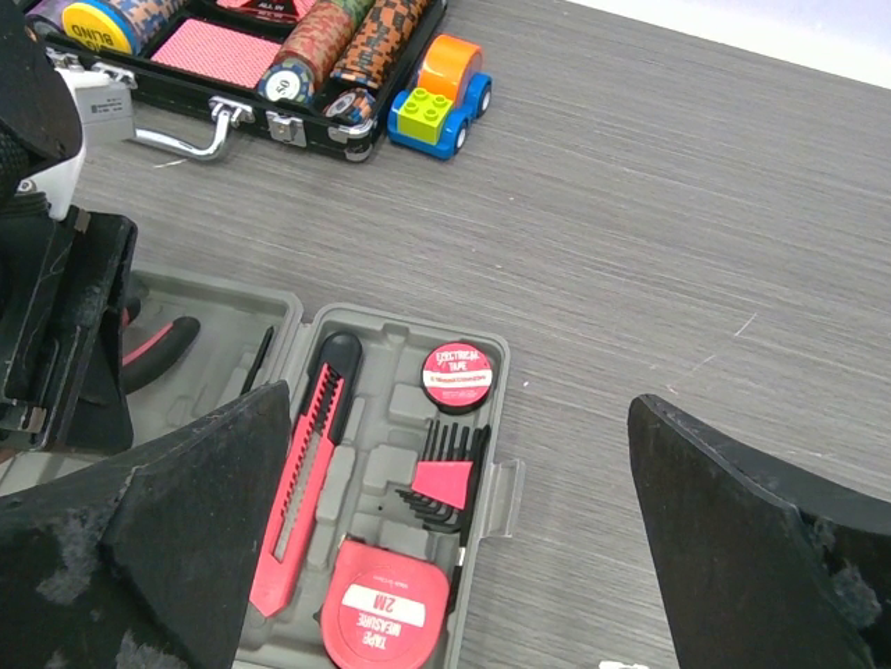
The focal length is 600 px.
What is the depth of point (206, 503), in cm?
10.4
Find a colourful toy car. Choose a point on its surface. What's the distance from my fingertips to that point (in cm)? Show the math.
Where the fingertips would meet: pixel (455, 405), depth ≈ 14.9 cm
Colourful toy car: pixel (433, 114), depth ≈ 43.9 cm
Ahead = object depth - fingertip depth = 43.9 - 14.9 = 29.0 cm
Right of the fingertips ≈ -2.2 cm
Down from the fingertips ≈ -17.9 cm
Distance = √(ahead² + right² + down²) = √(29.0² + (-2.2)² + (-17.9)²) = 34.2 cm
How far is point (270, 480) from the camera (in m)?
0.139
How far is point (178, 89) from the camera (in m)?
0.441
